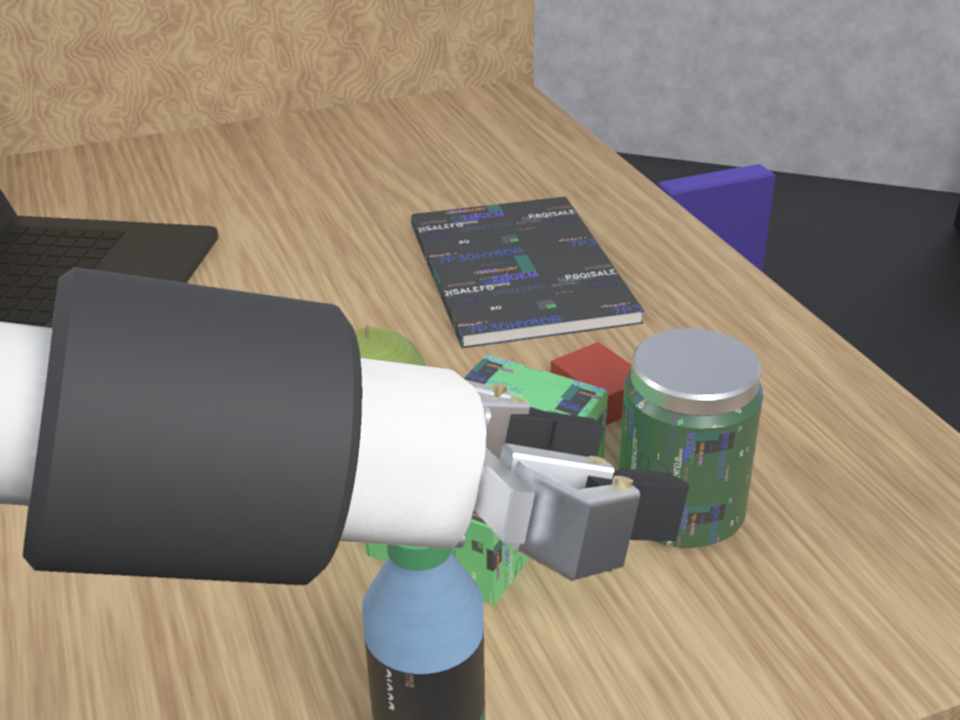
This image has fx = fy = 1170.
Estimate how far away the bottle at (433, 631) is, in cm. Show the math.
Physical size ≈ 5.6 cm
Edge pixels: (364, 633), (483, 631)
Apparent size = √((483 − 364)² + (633 − 631)²) = 119 px
Depth = focal length × physical size ÷ apparent size = 1170 × 5.6 ÷ 119 = 55.1 cm
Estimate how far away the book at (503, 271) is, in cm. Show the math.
Physical size ≈ 15.9 cm
Edge pixels: (434, 281), (607, 257)
Apparent size = √((607 − 434)² + (281 − 257)²) = 175 px
Depth = focal length × physical size ÷ apparent size = 1170 × 15.9 ÷ 175 = 106.3 cm
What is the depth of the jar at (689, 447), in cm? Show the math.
Physical size ≈ 13.8 cm
Edge pixels: (683, 547), (697, 329)
Apparent size = √((697 − 683)² + (547 − 329)²) = 218 px
Depth = focal length × physical size ÷ apparent size = 1170 × 13.8 ÷ 218 = 74.1 cm
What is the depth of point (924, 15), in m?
2.892
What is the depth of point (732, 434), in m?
0.694
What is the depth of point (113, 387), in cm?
24.2
